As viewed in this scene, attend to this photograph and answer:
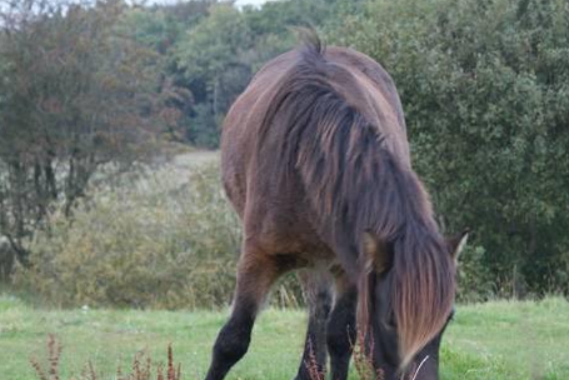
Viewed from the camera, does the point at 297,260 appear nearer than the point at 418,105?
Yes

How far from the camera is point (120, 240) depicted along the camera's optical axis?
4368 cm

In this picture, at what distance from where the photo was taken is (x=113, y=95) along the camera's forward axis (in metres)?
68.4

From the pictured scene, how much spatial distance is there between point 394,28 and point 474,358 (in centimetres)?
3554

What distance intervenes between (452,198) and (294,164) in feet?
123

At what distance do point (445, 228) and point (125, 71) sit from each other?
1899 centimetres

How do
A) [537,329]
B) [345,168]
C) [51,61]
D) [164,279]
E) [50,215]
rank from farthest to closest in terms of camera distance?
[51,61] > [50,215] > [164,279] > [537,329] > [345,168]

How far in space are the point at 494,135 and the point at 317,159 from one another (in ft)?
119

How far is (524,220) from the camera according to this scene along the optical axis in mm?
49938

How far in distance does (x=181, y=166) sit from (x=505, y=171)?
18082mm

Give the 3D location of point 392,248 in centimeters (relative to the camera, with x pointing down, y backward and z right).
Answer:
(31, -1097, 58)

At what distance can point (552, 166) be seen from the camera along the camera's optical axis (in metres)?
48.7

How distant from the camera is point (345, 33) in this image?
5393cm

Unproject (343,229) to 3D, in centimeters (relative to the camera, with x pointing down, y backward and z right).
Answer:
(23, -1201, 35)

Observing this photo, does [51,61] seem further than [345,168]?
Yes

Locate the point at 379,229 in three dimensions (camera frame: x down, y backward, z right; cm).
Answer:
(22, -1115, 52)

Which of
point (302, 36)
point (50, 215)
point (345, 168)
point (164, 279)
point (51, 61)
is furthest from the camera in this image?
point (51, 61)

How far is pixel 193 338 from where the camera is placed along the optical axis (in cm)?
2177

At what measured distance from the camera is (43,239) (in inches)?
1898

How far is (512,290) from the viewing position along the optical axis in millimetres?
45232

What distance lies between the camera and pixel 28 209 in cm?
6721

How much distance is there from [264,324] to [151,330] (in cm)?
133

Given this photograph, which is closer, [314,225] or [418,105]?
[314,225]
